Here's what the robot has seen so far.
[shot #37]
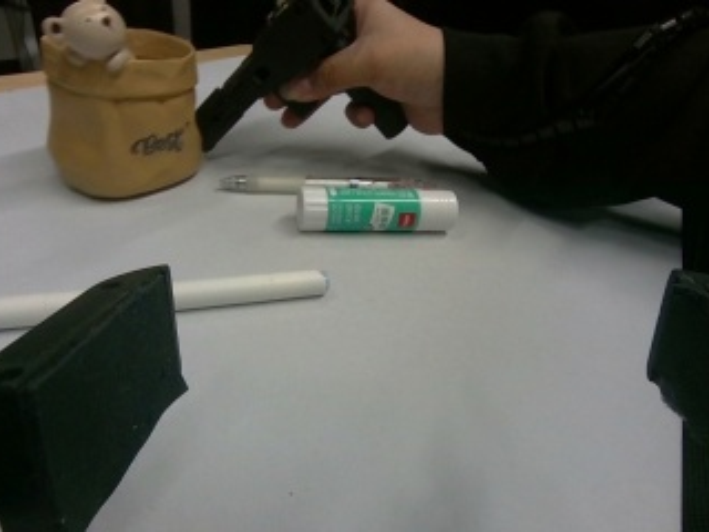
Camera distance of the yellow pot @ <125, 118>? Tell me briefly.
It's 0.262 m away.
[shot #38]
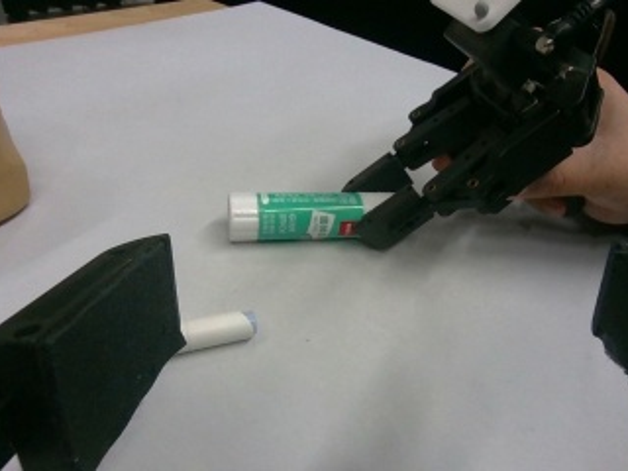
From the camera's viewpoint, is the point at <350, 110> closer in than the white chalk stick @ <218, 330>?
nope
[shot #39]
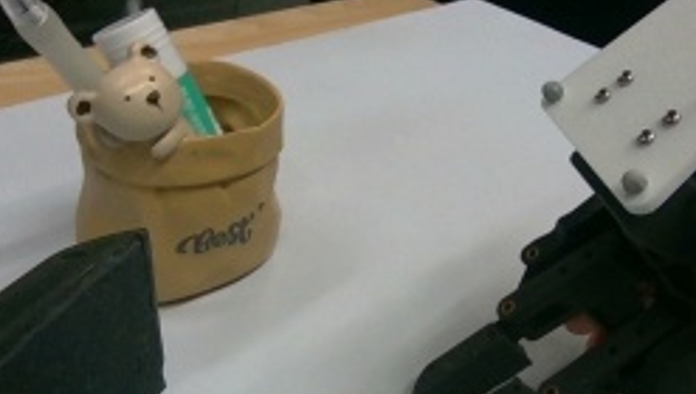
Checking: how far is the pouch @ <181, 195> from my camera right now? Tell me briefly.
Close to 0.230 m.
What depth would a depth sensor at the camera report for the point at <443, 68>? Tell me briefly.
The camera is 0.501 m from the point at <443, 68>.
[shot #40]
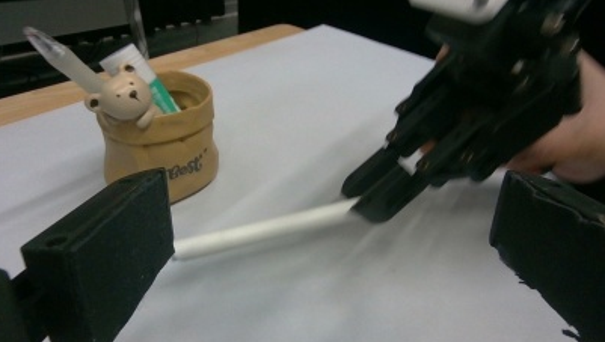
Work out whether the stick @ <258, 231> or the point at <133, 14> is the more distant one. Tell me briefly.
That would be the point at <133, 14>.
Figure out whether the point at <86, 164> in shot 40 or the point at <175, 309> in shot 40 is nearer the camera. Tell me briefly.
The point at <175, 309> in shot 40 is in front.
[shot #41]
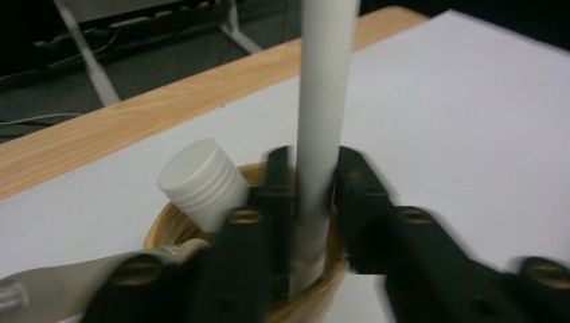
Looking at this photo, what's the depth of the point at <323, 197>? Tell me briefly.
Roughly 0.096 m.
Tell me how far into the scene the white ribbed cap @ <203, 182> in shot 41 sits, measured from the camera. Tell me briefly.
Estimated at 0.096 m.
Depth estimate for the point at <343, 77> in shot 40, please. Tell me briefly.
Depth: 0.464 m.
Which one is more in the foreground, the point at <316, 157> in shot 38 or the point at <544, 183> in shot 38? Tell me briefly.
The point at <544, 183> in shot 38, by the look of it.
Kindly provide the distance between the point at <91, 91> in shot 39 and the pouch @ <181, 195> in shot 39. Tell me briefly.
Close to 0.047 m.
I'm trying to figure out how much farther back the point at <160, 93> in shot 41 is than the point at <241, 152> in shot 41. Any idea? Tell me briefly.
The point at <160, 93> in shot 41 is farther by 0.086 m.
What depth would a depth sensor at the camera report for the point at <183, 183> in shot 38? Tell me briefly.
0.265 m.
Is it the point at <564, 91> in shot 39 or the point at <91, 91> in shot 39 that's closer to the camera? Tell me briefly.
That's the point at <564, 91> in shot 39.
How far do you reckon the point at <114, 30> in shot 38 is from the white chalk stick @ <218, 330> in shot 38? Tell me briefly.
~0.384 m
